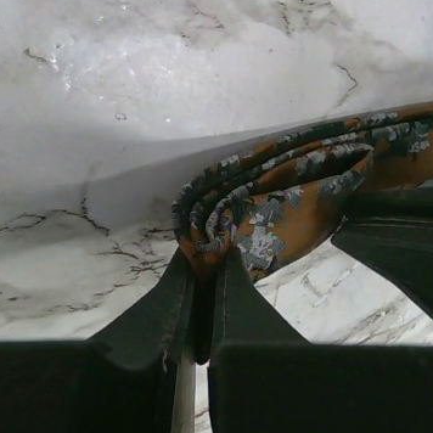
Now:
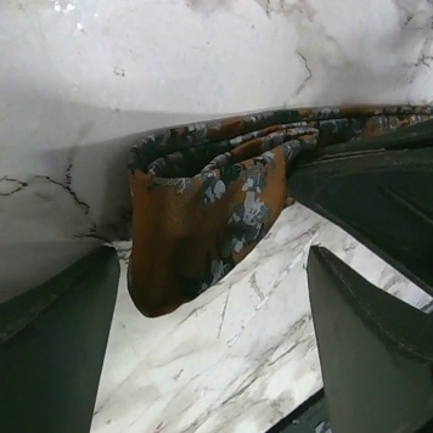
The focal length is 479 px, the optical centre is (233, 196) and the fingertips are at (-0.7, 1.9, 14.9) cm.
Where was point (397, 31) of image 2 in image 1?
out of view
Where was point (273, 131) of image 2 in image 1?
[312, 150]
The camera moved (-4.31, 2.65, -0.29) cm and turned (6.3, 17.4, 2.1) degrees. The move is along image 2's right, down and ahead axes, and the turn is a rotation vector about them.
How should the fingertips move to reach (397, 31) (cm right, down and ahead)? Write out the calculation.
Same point in image 1: out of view, so can't triangulate
Depth: about 23.6 cm
Right of the camera = (x - centre x) * depth / focal length = (397 - 233) * 23.6 / 479 = 8.1 cm
Down from the camera = (y - centre y) * depth / focal length = (31 - 196) * 23.6 / 479 = -8.1 cm
From the fingertips = (right, down, depth) - fingertips = (8.1, -8.1, 23.6) - (-0.7, 1.9, 14.9) = (8.8, -10.0, 8.7) cm
If I closed now, would that point be between the fingertips? no
